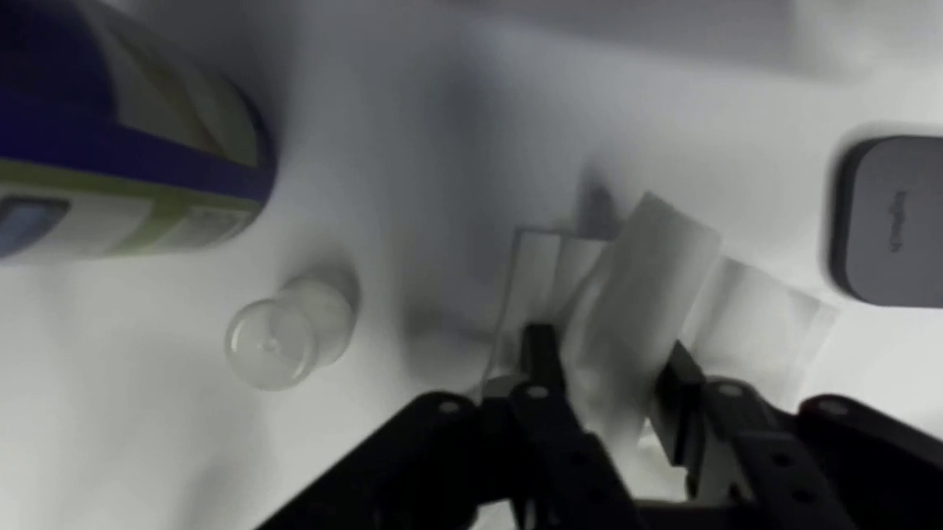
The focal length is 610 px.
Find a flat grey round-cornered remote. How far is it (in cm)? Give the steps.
Pixel: (935, 223)
Edge pixels: (917, 307), (924, 136)
Span in the image = √((924 - 917)² + (307 - 136)²) = 171 px
Real span ≈ 4.6 cm
Depth = focal length · real span / span in the image = 610 · 4.6 / 171 = 16.4 cm
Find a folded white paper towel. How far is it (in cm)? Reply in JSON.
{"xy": [655, 264], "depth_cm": 15.5}
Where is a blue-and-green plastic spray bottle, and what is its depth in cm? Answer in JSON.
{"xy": [160, 157], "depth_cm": 10.8}
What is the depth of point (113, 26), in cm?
10.0
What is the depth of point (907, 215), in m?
0.164
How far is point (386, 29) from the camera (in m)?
0.163
